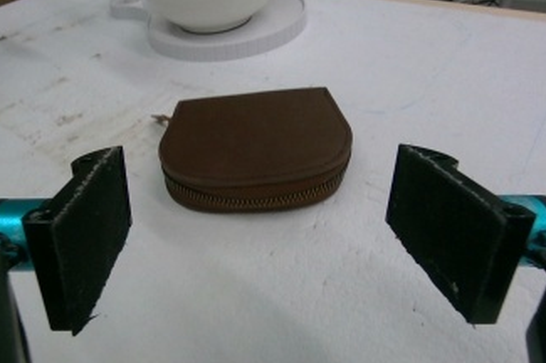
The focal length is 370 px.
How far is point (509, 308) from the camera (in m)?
0.15
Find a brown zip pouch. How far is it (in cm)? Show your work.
Position in the image: (256, 148)
Edge pixels: (161, 162), (352, 142)
Apparent size = sqrt((352 - 161)**2 + (162 - 142)**2) = 192 px
Actual size ~ 10.0 cm
Depth = focal length * actual size / apparent size = 370 * 10.0 / 192 = 19.3 cm
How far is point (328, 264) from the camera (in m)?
0.17
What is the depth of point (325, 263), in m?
0.17
